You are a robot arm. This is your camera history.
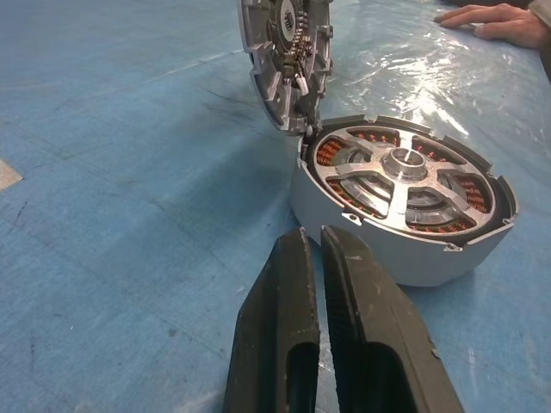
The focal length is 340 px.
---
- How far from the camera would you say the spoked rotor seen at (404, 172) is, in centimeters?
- 14.0 centimetres.
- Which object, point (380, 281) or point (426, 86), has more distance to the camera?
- Point (426, 86).
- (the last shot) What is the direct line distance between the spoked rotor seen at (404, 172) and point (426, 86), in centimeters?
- 20.2 centimetres.
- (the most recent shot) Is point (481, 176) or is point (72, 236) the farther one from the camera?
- Point (481, 176).
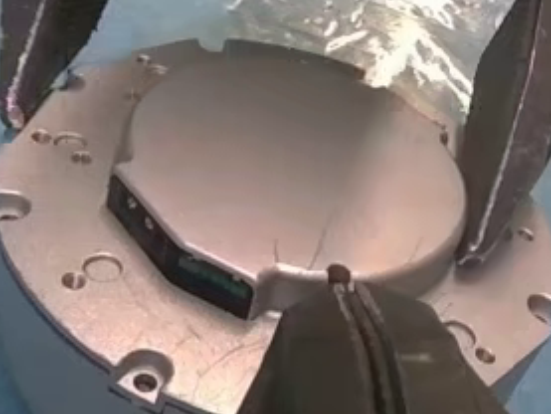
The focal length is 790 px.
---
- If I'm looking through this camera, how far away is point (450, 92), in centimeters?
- 24.7 centimetres.
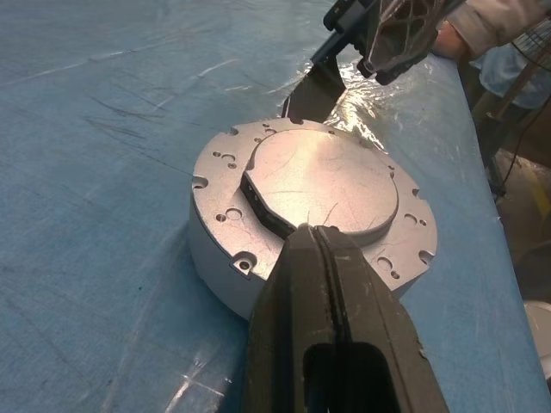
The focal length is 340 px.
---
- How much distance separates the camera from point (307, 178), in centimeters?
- 12.4 centimetres.
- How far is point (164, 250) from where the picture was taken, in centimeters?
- 12.6 centimetres.
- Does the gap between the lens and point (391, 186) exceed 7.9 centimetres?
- Yes.
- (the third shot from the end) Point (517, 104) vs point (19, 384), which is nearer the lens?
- Point (19, 384).
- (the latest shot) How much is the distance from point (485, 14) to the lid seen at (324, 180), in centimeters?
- 53.4 centimetres.
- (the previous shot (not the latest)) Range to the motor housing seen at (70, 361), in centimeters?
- 9.7 centimetres.
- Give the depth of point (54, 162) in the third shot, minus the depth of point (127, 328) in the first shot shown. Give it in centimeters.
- 4.3 centimetres.
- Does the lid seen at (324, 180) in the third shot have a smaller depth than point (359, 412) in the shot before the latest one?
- No.
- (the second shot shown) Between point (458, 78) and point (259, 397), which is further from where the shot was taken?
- Point (458, 78).
